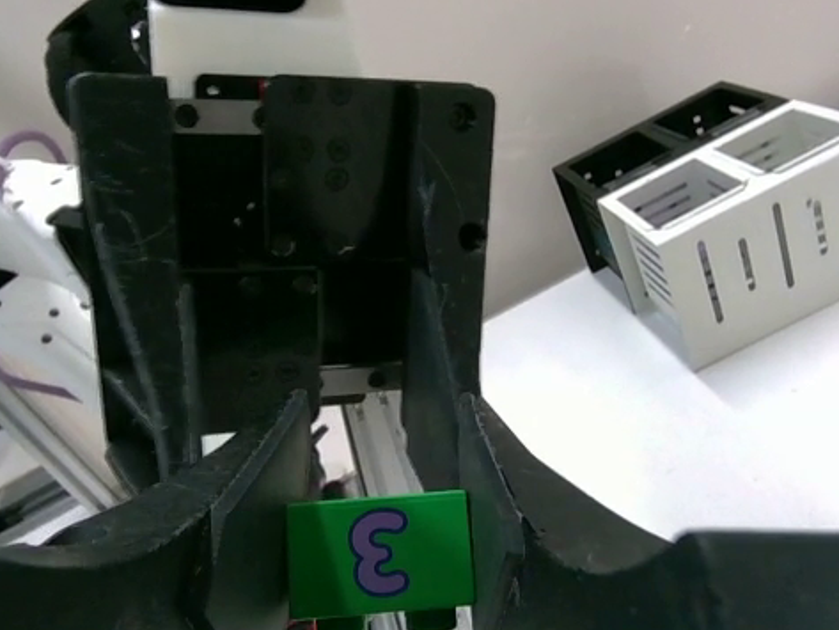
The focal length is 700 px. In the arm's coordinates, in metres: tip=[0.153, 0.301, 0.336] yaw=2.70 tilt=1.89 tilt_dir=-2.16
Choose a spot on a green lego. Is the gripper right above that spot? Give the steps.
Green lego: pixel (376, 552)
Where the gripper would land: below the picture
Offset right in the picture ≈ -0.002 m
Offset up in the picture ≈ -0.036 m, ignoring height (the point only appears above the landing spot because of the viewpoint)
Picture right, in the arm's axes = (cos(yaw), sin(yaw)) = (cos(2.70), sin(2.70)) = (-0.904, 0.427)
Picture up, in the arm's axes = (-sin(yaw), cos(yaw)) = (-0.427, -0.904)
Move = offset right * picture right + offset up * picture up = -0.002 * (-0.904, 0.427) + (-0.036) * (-0.427, -0.904) = (0.017, 0.032) m
Target = tip + move = (0.153, 0.301) + (0.017, 0.032) = (0.170, 0.333) m
Distance to move = sqrt(0.017^2 + 0.032^2) = 0.036 m
Lined up (within 0.02 m)? 0.036 >= 0.02, so no
